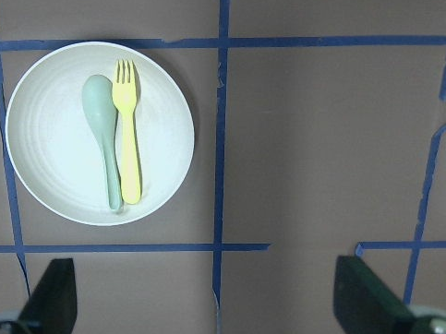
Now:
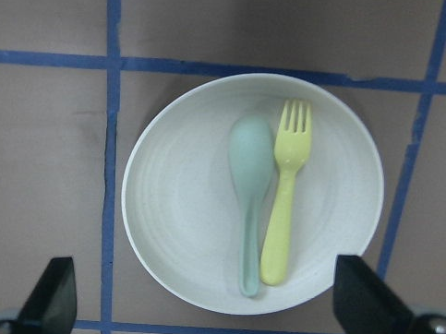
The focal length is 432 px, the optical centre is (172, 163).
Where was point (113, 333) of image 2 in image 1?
[25, 254]
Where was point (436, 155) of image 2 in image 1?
[241, 94]
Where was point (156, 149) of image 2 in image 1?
[32, 106]
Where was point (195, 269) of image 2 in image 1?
[77, 198]
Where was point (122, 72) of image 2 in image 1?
[1, 52]
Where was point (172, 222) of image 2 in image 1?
[54, 162]
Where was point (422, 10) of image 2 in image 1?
out of view
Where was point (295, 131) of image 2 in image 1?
[123, 83]
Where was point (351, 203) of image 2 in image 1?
[183, 136]
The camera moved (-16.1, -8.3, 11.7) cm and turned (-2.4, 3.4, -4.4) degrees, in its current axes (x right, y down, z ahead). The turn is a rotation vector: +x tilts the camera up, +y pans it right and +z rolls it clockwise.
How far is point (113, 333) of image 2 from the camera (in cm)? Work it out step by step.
Match in image 1: (25, 254)
Lens distortion: small
Corrected for the turn = (25, 254) rotated by (2.4, -3.4, 4.4) degrees = (-9, 224)
Parallax in x = -9 - 113 = -122 px
Pixels from centre = -9 - 172 = -181 px
Depth = (focal length · move right - pixels from centre · move ahead) / parallax = (432 · (-16.1) - (-181) · 11.7) / (-122) = (-6955.2 - (-2117.7)) / (-122) = -4837.5 / (-122) = 39.7 cm
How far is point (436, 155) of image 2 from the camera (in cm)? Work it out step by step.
Match in image 1: (241, 94)
Lens distortion: small
Corrected for the turn = (241, 94) rotated by (2.4, -3.4, 4.4) degrees = (221, 80)
Parallax in x = 221 - 436 = -215 px
Pixels from centre = 221 - 172 = 49 px
Depth = (focal length · move right - pixels from centre · move ahead) / parallax = (432 · (-16.1) - 49 · 11.7) / (-215) = (-6955.2 - 573.3) / (-215) = -7528.5 / (-215) = 35.0 cm
